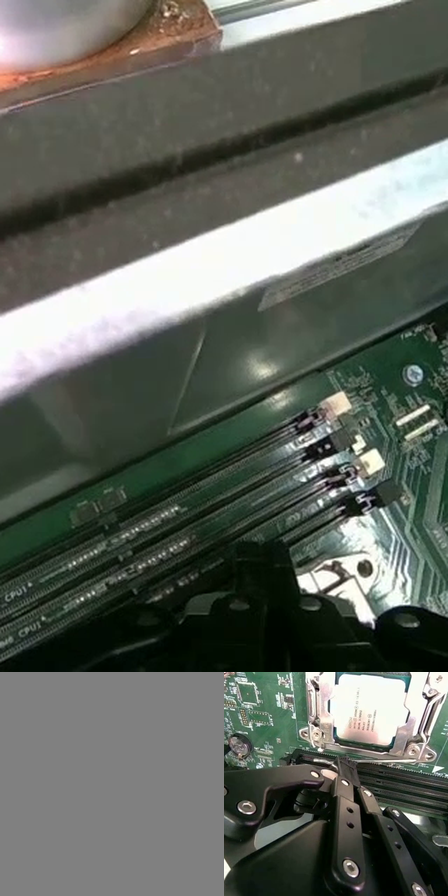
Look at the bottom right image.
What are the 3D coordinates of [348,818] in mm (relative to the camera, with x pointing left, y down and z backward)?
(-6, 15, -89)

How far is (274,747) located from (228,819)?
125mm

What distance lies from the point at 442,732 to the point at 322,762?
89 mm

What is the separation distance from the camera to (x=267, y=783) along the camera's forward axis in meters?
0.09

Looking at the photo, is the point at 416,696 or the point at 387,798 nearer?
the point at 416,696

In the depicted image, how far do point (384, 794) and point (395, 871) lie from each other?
0.356ft

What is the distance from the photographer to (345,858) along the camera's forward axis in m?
0.07

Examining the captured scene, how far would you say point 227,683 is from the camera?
14.9 cm

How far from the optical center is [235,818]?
0.216 feet

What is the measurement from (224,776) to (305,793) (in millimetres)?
42

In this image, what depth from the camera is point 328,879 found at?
0.06 metres

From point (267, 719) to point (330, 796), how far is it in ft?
0.31

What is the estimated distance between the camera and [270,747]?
0.18m

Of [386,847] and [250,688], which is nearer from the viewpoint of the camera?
[386,847]

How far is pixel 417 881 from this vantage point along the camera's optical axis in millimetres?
73

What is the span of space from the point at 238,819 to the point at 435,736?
0.413ft

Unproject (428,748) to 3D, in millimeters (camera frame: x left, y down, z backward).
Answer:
(-63, -24, -139)

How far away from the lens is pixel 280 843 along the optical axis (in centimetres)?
6.8

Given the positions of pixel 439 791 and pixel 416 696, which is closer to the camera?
pixel 416 696

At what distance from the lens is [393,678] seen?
11.2 cm

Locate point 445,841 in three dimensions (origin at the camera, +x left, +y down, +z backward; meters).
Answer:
(-0.089, 0.047, -0.168)

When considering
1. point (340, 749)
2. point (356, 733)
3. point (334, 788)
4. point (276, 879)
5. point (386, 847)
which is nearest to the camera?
point (276, 879)

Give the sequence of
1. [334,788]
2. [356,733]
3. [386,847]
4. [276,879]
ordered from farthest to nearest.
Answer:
1. [356,733]
2. [334,788]
3. [386,847]
4. [276,879]
